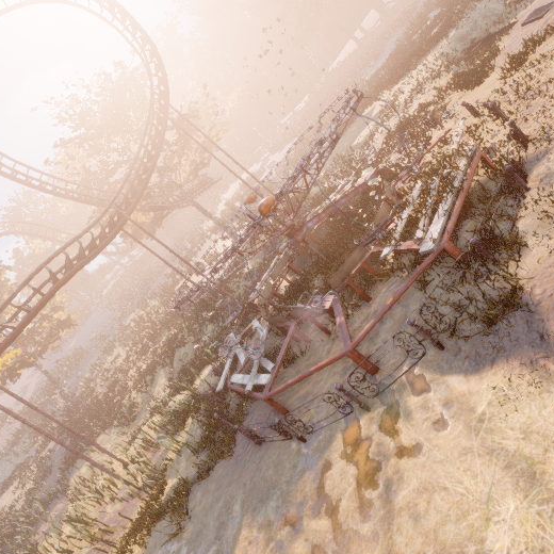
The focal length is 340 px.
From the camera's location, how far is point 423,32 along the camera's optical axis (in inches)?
1052

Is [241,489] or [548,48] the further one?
[548,48]

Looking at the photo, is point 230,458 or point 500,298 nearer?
point 500,298

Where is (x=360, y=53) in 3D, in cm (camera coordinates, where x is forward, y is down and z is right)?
(5341, -3611, 1334)

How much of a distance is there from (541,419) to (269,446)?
6684 millimetres

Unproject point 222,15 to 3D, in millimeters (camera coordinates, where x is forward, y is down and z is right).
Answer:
(54565, -44469, -9397)

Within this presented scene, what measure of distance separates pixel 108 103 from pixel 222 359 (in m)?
22.8

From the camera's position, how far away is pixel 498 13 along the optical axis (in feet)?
58.9

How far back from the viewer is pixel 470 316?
671cm

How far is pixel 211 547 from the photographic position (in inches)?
347

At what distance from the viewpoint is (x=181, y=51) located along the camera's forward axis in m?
57.9

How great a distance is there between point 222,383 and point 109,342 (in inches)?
1408

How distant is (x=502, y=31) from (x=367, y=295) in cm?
1521

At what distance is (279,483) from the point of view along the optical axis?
27.4ft

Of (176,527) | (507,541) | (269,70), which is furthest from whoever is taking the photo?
(269,70)

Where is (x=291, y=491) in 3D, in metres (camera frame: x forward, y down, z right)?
(7.85, 4.68, 0.28)

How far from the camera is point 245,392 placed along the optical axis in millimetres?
10431

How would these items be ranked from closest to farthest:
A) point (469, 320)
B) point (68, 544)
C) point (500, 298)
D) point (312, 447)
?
1. point (500, 298)
2. point (469, 320)
3. point (312, 447)
4. point (68, 544)

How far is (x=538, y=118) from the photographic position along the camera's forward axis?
28.4 feet

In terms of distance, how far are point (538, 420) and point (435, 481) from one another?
1711mm

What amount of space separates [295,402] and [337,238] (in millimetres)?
6877

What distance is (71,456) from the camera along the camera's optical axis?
25218mm

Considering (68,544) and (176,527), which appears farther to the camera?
(68,544)
